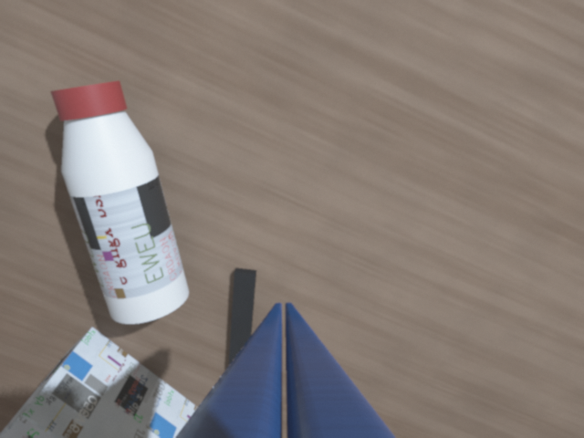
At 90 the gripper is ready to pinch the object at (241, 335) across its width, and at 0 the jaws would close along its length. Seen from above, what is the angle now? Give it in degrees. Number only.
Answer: 84
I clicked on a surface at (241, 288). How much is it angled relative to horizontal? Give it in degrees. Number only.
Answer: 0
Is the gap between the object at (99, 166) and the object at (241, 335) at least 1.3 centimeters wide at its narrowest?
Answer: yes
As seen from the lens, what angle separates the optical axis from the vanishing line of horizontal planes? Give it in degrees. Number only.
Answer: 69
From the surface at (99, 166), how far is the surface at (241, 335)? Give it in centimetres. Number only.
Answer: 13.1
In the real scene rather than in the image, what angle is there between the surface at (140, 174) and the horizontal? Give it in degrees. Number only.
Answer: 61
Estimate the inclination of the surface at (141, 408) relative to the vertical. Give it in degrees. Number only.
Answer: 0
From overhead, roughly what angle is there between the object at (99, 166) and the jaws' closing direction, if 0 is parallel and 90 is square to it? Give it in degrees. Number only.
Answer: 82
